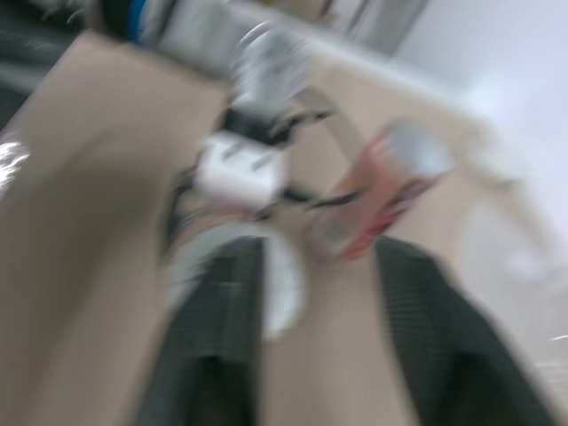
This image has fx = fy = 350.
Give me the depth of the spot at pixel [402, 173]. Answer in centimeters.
29.2 centimeters
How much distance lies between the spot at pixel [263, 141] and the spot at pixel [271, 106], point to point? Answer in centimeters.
2.5 centimeters
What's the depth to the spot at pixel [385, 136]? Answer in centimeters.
30.2 centimeters
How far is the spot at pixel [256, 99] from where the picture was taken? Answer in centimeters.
24.2 centimeters
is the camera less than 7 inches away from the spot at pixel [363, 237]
no
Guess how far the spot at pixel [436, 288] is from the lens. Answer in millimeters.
70 millimeters
